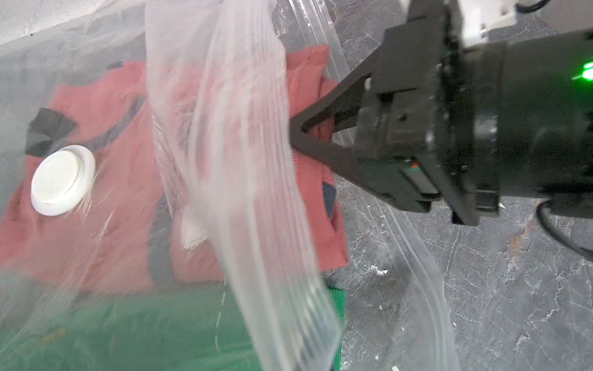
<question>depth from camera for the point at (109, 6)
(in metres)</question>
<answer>roughly 0.362 metres</answer>
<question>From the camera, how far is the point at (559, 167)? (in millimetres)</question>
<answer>roughly 92 millimetres</answer>
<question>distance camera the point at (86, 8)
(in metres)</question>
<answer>roughly 0.368 metres</answer>
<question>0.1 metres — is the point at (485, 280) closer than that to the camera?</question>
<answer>nope</answer>
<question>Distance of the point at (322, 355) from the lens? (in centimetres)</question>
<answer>roughly 7.8 centimetres</answer>
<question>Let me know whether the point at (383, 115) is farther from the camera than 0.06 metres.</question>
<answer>yep</answer>
